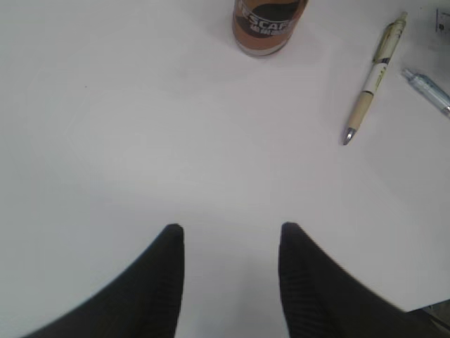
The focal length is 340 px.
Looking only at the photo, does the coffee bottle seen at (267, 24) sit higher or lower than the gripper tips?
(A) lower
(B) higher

(B)

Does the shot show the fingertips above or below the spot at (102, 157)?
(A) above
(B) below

(B)

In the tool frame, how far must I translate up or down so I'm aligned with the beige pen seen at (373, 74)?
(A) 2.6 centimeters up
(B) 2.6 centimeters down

(A)

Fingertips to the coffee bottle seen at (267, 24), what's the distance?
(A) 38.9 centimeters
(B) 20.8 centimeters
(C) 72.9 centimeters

(B)

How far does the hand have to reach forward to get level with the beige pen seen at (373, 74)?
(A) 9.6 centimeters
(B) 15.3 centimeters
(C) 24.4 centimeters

(C)

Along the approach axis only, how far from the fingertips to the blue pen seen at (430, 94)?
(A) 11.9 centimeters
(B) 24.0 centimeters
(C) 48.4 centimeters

(B)

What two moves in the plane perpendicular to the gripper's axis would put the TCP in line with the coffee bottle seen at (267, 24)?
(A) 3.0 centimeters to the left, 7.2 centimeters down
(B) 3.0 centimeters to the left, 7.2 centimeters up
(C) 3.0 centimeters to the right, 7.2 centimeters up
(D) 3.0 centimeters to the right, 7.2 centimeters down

(C)

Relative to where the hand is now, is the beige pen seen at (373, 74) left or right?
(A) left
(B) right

(B)

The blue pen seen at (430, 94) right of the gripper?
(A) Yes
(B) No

(A)

